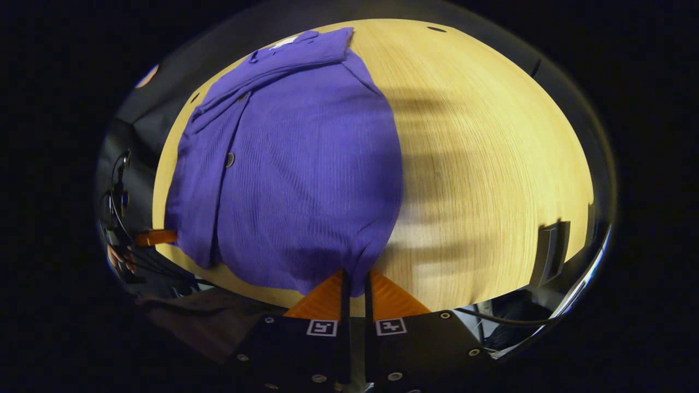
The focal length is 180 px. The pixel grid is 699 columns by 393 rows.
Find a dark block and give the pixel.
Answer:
[549,254]

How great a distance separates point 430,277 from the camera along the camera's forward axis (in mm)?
127

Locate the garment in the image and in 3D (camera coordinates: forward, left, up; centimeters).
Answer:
(295,180), at (14.7, 4.8, 2.2)

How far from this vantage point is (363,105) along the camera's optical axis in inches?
5.74

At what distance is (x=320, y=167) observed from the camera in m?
0.144

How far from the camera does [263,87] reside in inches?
7.11

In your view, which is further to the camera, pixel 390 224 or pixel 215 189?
pixel 215 189

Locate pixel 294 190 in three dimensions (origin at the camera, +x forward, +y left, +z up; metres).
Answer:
(0.146, 0.048, 0.011)

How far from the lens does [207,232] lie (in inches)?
6.24

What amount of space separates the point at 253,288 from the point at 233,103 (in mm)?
294

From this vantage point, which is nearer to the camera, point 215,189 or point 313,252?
point 313,252

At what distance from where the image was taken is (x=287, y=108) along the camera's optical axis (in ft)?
0.530

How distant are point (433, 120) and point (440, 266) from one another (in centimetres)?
15.4

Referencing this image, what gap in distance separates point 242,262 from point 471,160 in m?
0.253

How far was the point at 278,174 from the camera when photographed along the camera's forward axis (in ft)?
0.495

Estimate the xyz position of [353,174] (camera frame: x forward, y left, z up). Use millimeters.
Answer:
(138, -3, 25)

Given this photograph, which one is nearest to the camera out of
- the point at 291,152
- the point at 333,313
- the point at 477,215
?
the point at 333,313

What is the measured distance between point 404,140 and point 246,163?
0.532 feet

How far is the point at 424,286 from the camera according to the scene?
126 mm
